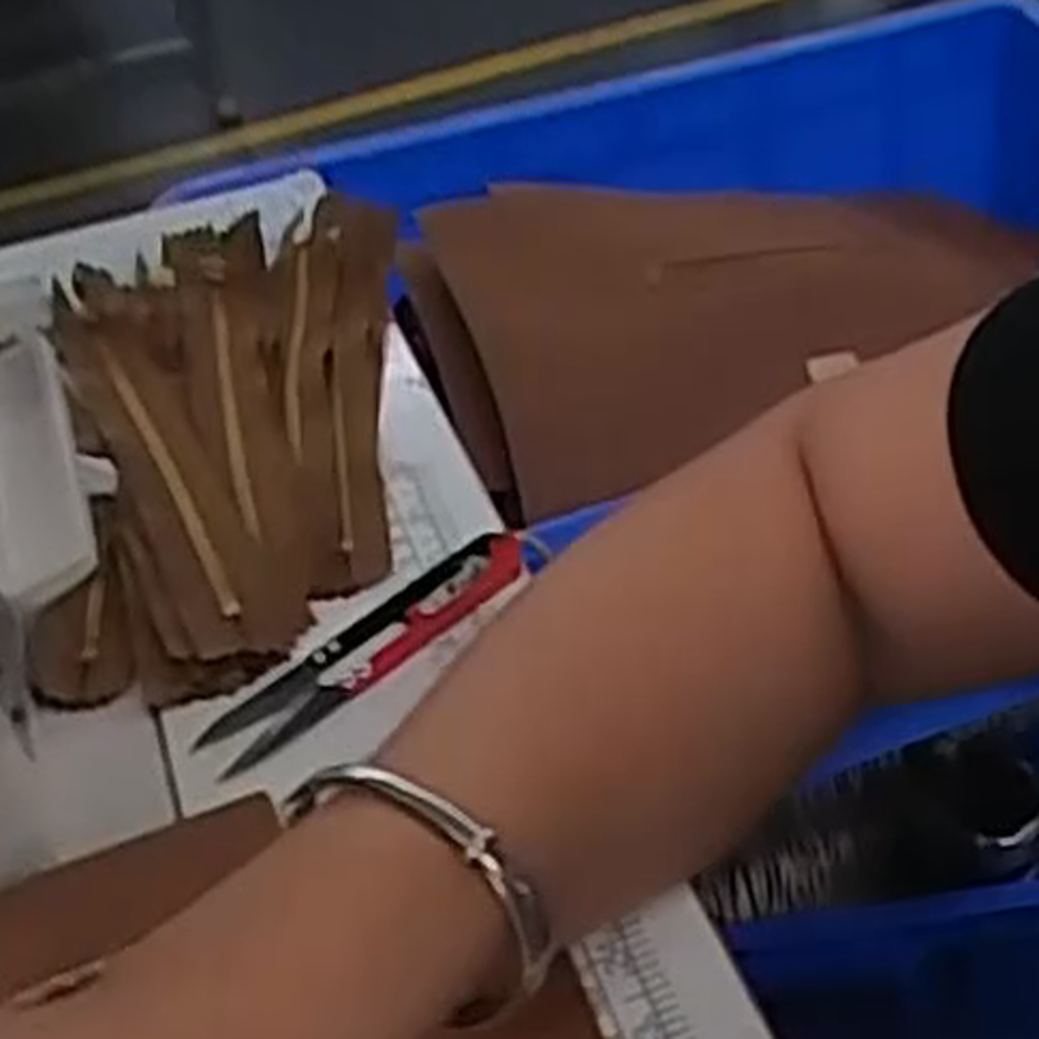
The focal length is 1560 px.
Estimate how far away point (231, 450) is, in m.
0.508
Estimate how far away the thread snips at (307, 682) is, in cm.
44.6
